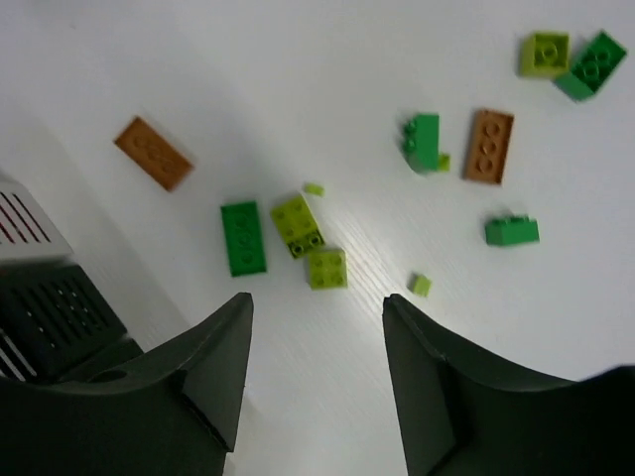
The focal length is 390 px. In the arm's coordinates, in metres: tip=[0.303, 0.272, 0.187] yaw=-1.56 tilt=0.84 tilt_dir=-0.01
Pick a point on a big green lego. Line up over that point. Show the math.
Big green lego: at (241, 222)
Where the gripper would land: (314, 265)
Gap right in the picture ≈ -0.063 m
Gap up in the picture ≈ 0.038 m
Picture right, in the arm's axes = (cos(yaw), sin(yaw)) = (cos(-1.56), sin(-1.56)) = (0.011, -1.000)
Picture up, in the arm's axes = (-sin(yaw), cos(yaw)) = (1.000, 0.011)
Move = gap right · picture right + gap up · picture up = -0.063 · (0.011, -1.000) + 0.038 · (1.000, 0.011) = (0.037, 0.063) m
Target = tip + move = (0.303, 0.272) + (0.037, 0.063) = (0.340, 0.335) m
Distance to move = √(0.037² + 0.063²) = 0.073 m
Already lined up (within 0.02 m)? 0.073 ≥ 0.02, so no
